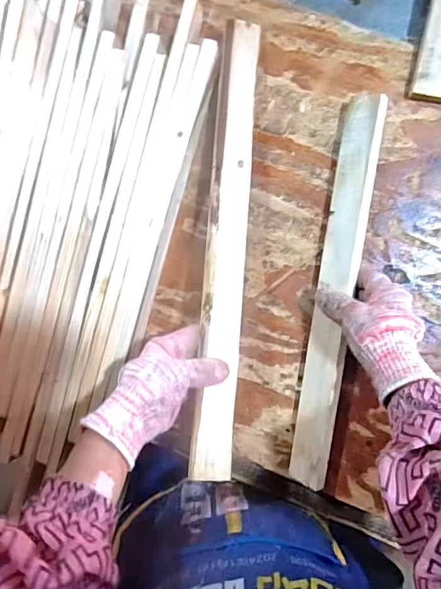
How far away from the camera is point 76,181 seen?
50.1 centimetres

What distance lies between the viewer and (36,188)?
19.93 inches

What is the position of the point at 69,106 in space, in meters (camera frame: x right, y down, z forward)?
(-0.170, -0.212, 0.502)

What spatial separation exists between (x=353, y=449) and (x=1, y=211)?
475 mm

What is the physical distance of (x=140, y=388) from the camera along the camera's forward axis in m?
0.397

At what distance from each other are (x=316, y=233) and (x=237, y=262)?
0.357 ft

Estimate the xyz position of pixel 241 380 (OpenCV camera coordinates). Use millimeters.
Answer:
(25, 100, 521)

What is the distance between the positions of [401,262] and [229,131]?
0.240 metres

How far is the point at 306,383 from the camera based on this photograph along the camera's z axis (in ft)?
1.634

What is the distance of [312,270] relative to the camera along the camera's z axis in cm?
51.0

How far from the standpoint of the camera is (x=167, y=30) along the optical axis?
0.525 meters

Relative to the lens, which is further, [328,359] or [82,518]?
[328,359]

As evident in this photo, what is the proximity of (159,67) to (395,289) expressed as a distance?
0.347 meters

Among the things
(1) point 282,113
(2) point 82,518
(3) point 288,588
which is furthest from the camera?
(1) point 282,113

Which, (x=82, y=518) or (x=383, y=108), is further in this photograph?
(x=383, y=108)

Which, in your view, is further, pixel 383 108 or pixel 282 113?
pixel 282 113

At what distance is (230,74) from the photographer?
0.489 metres

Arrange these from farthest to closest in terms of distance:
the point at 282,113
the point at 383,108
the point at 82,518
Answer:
the point at 282,113 → the point at 383,108 → the point at 82,518

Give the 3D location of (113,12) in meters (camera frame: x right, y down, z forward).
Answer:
(-0.128, -0.336, 0.532)

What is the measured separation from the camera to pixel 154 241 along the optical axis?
49.0 cm

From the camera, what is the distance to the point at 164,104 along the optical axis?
49.1 cm

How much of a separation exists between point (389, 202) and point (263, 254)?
0.504 ft

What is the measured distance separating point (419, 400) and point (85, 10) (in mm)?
529
